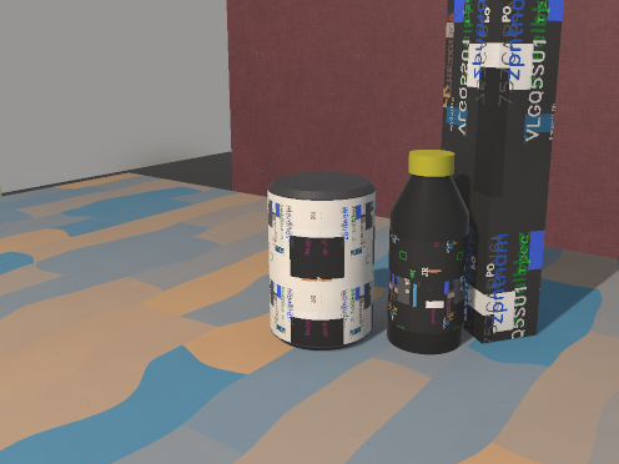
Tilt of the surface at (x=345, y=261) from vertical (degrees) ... 0
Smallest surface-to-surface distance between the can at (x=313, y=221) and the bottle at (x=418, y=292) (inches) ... 0.4
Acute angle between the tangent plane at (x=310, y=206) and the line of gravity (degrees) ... 0
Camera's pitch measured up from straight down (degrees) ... 73
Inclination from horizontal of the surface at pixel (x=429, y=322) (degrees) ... 90
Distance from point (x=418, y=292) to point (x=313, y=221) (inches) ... 3.3
